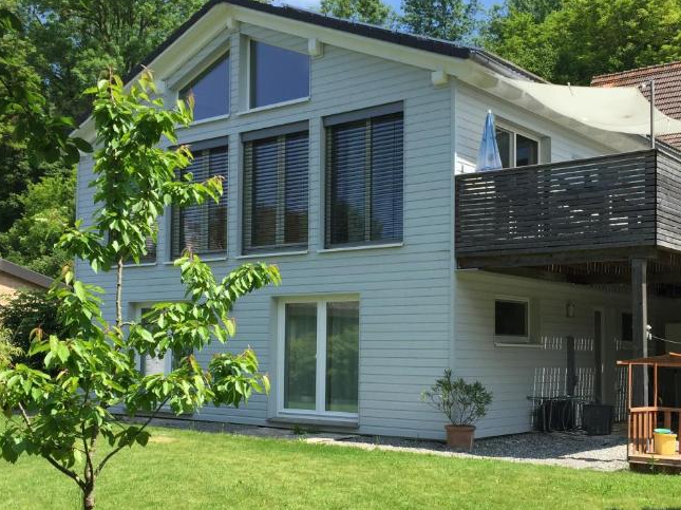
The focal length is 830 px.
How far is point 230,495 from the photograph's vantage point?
309 inches

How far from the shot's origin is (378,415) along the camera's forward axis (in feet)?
44.9

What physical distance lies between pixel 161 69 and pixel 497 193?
8.52 metres

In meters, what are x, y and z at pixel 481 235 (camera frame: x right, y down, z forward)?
(2.17, -0.29, 12.81)

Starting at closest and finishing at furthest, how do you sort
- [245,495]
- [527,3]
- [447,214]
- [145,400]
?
1. [145,400]
2. [245,495]
3. [447,214]
4. [527,3]

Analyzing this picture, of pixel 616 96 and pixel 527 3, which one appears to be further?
pixel 527 3

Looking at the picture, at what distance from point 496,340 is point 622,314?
5685 millimetres

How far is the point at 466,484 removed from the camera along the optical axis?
8.60 metres

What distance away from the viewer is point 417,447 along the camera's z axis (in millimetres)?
12450

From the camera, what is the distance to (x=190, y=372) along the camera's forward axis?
553 cm

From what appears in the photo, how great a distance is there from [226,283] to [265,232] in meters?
9.94

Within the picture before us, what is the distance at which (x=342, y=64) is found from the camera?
48.5ft

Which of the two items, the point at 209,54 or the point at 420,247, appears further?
the point at 209,54

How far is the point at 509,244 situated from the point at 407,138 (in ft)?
8.47

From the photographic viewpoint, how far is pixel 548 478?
907 cm

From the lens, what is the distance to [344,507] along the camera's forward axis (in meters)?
7.37

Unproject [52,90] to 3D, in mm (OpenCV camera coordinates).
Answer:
(-13633, -7766, 39602)

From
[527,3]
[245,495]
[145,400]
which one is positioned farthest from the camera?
[527,3]

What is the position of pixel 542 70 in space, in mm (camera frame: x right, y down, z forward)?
(8651, -7903, 36192)

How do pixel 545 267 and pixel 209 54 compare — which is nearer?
pixel 545 267

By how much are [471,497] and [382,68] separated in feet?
27.5

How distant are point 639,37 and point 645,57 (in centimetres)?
81

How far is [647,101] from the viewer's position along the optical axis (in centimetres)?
1546
